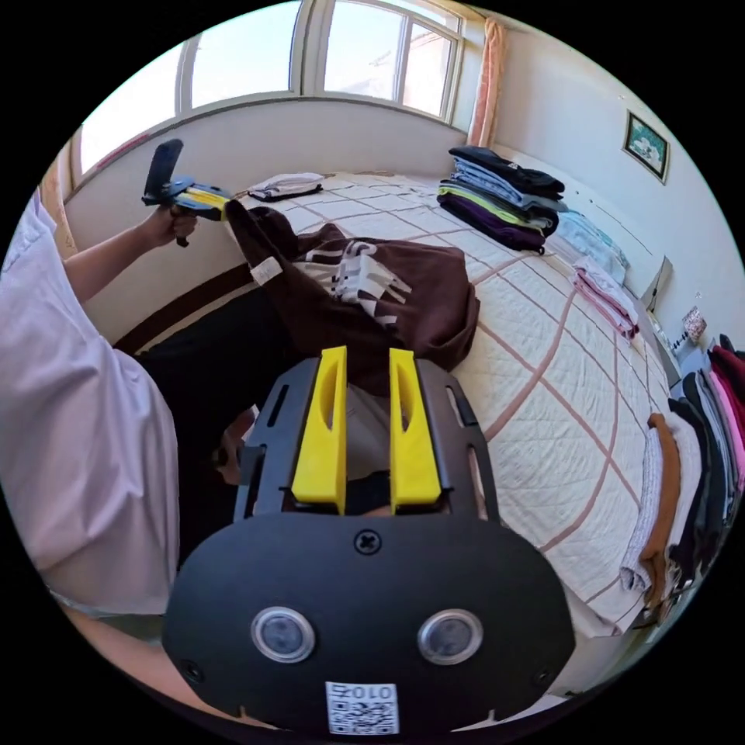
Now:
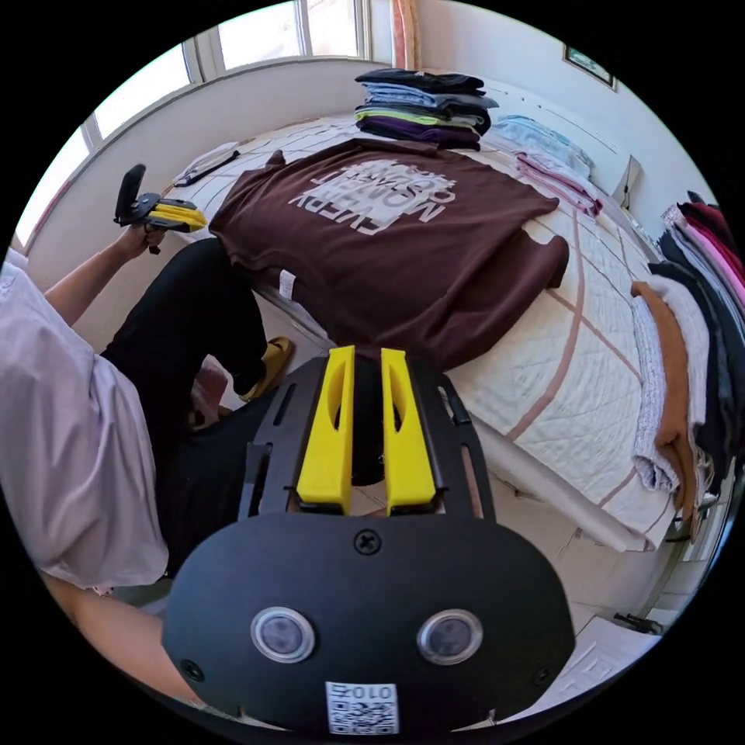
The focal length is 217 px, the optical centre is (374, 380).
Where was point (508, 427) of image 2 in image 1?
[539, 545]
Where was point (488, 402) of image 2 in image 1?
[531, 526]
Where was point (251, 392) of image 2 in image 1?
hidden
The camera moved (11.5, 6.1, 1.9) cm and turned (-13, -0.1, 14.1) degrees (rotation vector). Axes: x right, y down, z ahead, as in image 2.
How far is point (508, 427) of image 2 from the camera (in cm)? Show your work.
In image 1: (539, 545)
Lens distortion: too large to triangulate
Estimated depth ≈ 20.0 cm
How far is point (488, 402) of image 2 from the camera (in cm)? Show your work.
In image 1: (531, 526)
Lens distortion: too large to triangulate
Estimated depth ≈ 20.5 cm
